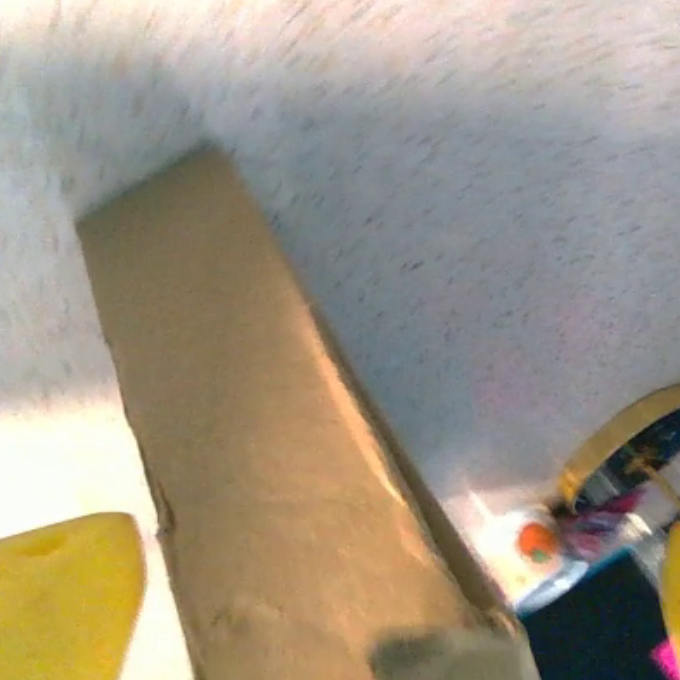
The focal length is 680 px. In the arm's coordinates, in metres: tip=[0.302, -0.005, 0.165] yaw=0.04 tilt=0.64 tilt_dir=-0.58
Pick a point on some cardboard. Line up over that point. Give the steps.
Cardboard: at (307, 537)
Where the gripper would land: (118, 85)
Offset right in the image ≈ -0.007 m, after correcting for the viewing angle (in raw pixels, the point is right of the landing spot)
Offset up in the image ≈ -0.039 m
Image right, in the arm's axes = (cos(yaw), sin(yaw)) = (cos(0.04), sin(0.04)) = (0.999, 0.040)
Image up, in the arm's axes = (-sin(yaw), cos(yaw)) = (-0.040, 0.999)
Move = offset right · image right + offset up · image up = -0.007 · (0.999, 0.040) + (-0.039) · (-0.040, 0.999) = (-0.005, -0.039) m
Goal = tip + move = (0.302, -0.005) + (-0.005, -0.039) = (0.297, -0.044) m
Length of the move = √((-0.005)² + (-0.039)²) = 0.039 m
Lined up before moving (within 0.02 m)? 0.039 ≥ 0.02, so no
